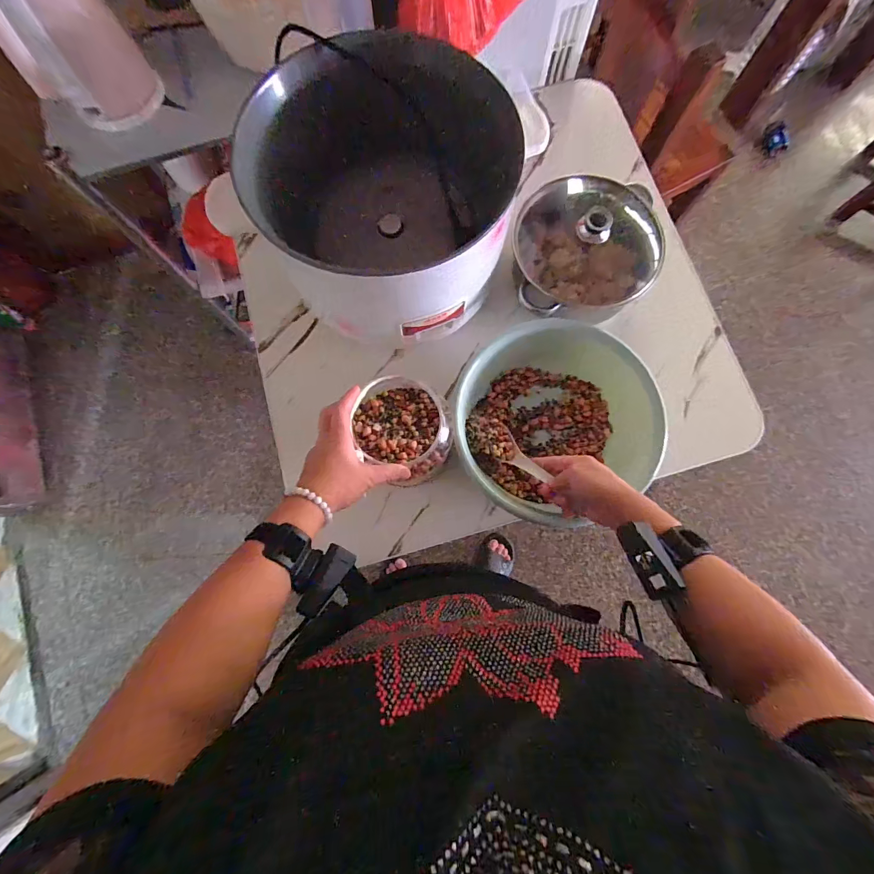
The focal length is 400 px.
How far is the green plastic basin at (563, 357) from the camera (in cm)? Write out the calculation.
Endpoints: (452, 423), (668, 423)
Real span ≈ 33.1 cm
Span in pixels = 668 - 452 = 216 px
Depth = focal length * real span / span in pixels = 400 * 33.1 / 216 = 61.3 cm
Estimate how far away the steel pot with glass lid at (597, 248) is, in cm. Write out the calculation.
Endpoints: (512, 246), (664, 246)
Real span ≈ 24.5 cm
Span in pixels = 664 - 512 = 152 px
Depth = focal length * real span / span in pixels = 400 * 24.5 / 152 = 64.5 cm
